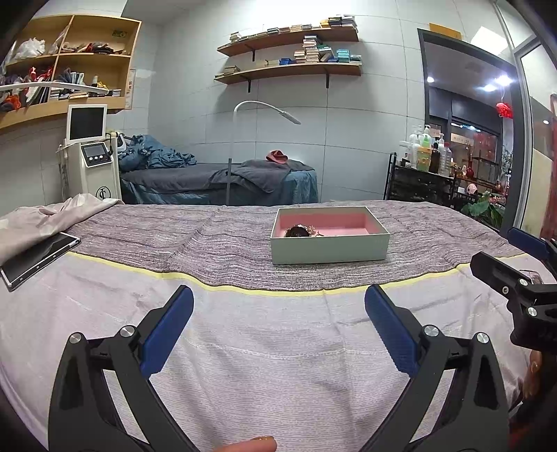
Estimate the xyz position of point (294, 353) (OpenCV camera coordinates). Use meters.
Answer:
(0.015, 0.120, 0.172)

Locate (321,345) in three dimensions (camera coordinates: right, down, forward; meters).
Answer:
(0.041, 0.115, 0.178)

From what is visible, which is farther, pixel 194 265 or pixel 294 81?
pixel 294 81

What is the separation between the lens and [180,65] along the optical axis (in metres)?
1.756

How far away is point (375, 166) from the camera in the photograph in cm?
135.9

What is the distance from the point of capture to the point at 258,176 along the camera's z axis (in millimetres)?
1012

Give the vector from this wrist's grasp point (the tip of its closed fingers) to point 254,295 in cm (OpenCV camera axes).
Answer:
(-3.1, 5.8, 13.8)

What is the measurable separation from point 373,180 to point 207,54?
2.018m

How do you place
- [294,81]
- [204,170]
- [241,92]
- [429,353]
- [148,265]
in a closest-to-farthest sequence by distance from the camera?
[429,353] < [148,265] < [204,170] < [294,81] < [241,92]

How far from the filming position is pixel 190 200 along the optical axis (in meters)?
1.175

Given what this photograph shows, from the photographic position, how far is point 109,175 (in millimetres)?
1070

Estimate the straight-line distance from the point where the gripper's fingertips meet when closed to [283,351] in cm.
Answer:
9.5

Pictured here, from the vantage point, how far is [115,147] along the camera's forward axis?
107.1 cm

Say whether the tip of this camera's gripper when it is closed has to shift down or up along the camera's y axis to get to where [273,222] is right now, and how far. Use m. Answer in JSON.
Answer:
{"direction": "up", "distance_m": 0.039}

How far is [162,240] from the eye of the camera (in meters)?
0.390

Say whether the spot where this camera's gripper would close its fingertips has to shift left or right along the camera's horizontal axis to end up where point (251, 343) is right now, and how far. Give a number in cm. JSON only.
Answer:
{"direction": "left", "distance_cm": 2.5}

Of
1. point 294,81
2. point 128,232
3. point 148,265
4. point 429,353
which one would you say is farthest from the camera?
point 294,81

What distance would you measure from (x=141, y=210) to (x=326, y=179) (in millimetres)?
1291

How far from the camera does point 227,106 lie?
1691 millimetres

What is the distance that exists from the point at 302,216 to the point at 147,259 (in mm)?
325

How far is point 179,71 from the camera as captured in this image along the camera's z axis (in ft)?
5.856

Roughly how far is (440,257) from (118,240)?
64.5 centimetres

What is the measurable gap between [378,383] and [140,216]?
0.633m

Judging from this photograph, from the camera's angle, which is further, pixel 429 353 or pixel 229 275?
pixel 229 275

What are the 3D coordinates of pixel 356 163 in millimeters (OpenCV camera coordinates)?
(559, -438, 1416)

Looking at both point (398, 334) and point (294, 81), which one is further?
point (294, 81)

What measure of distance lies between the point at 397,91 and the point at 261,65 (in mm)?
1037
